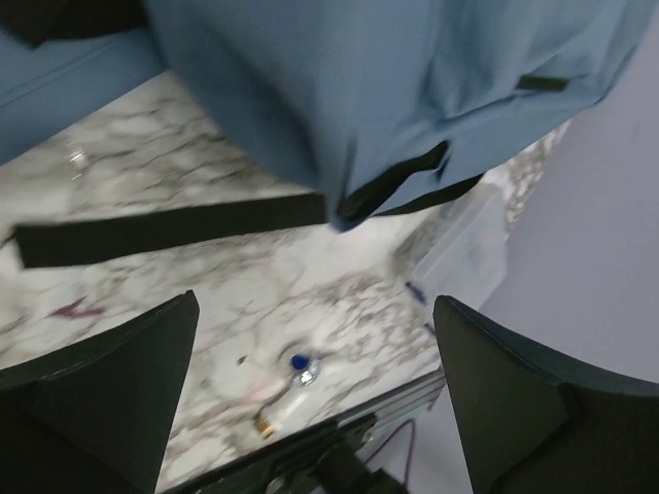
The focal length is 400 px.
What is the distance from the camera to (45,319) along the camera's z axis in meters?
0.214

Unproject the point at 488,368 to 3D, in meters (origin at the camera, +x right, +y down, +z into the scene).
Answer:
(0.038, 0.029, 0.098)

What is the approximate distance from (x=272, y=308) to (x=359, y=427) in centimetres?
33.9

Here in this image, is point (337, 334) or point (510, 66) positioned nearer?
point (510, 66)

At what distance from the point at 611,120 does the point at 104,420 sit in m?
0.686

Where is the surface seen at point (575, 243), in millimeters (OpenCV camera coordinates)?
(362, -13, 598)

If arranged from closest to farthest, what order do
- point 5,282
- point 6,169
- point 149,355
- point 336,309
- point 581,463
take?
point 581,463 < point 149,355 < point 6,169 < point 5,282 < point 336,309

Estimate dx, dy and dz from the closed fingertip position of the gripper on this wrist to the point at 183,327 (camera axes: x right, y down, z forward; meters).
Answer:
(-0.043, 0.007, -0.014)

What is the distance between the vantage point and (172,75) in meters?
0.197

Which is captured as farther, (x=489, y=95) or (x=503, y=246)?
(x=503, y=246)

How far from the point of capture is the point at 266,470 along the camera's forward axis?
0.467 m

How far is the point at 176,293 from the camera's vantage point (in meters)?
0.263

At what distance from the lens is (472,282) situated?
1.610 feet

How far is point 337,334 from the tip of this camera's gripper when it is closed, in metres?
0.286

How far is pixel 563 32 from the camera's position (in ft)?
0.882

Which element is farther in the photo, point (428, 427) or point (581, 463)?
point (428, 427)

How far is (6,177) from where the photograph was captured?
0.567 ft

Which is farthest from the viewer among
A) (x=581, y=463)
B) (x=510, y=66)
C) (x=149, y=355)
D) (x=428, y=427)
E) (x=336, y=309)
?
(x=428, y=427)

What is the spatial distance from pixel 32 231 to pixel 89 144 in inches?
1.94

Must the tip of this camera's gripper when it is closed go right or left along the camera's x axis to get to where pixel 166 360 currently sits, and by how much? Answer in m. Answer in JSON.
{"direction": "left", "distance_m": 0.043}

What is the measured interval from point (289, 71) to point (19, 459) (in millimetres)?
119

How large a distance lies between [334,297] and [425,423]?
534 millimetres

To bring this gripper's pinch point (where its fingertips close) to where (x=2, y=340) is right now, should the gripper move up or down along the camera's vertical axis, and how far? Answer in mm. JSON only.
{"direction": "down", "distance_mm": 26}

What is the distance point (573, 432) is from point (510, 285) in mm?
650

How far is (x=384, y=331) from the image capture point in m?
0.500

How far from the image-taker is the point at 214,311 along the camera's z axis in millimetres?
293

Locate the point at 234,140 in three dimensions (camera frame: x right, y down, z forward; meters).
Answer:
(-0.051, -0.057, 0.207)
